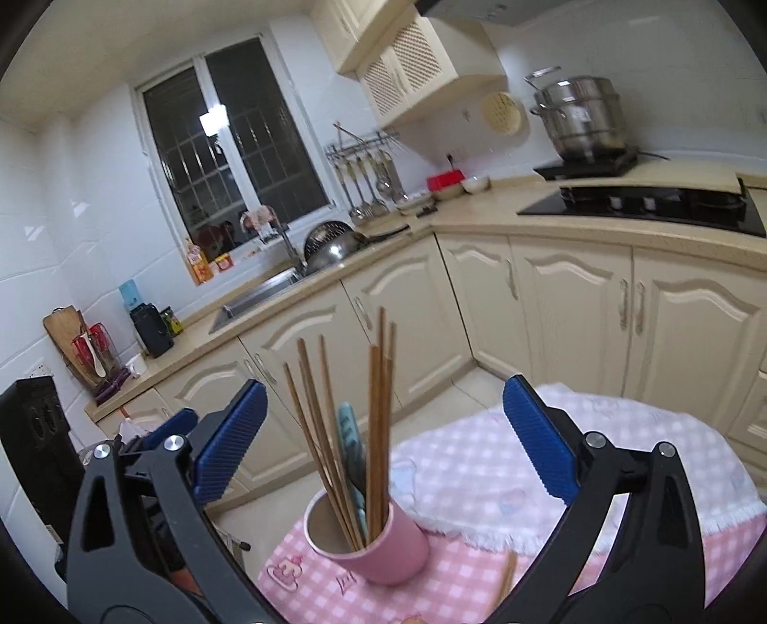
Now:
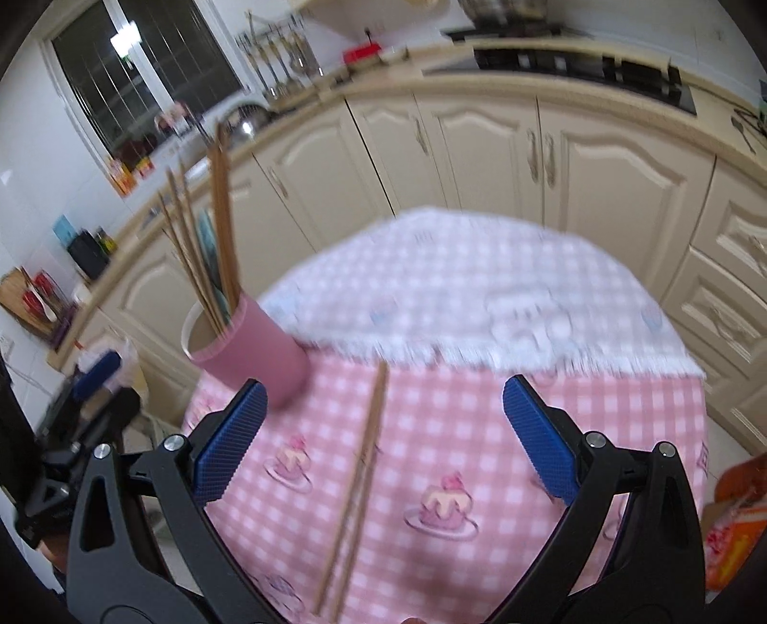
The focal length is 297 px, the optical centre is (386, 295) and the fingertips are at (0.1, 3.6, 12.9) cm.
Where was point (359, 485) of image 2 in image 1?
out of view
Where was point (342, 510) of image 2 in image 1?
out of view
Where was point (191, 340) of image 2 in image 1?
[311, 527]
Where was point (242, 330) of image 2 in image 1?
[386, 541]
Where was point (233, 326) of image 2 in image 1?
[379, 538]
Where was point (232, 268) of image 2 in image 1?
[383, 481]
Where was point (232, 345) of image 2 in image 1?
[373, 553]
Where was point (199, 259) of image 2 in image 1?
[333, 449]
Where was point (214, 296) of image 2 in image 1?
[347, 491]
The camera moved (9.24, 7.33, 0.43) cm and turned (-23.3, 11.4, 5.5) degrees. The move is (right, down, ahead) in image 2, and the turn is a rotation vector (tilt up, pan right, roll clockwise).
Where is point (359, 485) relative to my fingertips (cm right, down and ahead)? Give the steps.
Match in image 1: out of view, so can't triangulate
Depth: about 20.4 cm
Right of the camera: about -2.2 cm
Down from the camera: about 15.3 cm
From the fingertips = (right, down, depth) - fingertips = (-2.2, 15.3, 20.4) - (0.1, 3.6, 12.9) = (-2.3, 11.7, 7.5) cm
Between the fingers? no
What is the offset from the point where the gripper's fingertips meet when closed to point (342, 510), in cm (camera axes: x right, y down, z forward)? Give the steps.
Match in image 1: out of view, so can't triangulate
Depth: about 19.3 cm
Right of the camera: about -3.6 cm
Down from the camera: about 17.4 cm
From the fingertips = (right, down, depth) - fingertips = (-3.6, 17.4, 19.3) - (0.1, 3.6, 12.9) = (-3.7, 13.8, 6.4) cm
Between the fingers? no
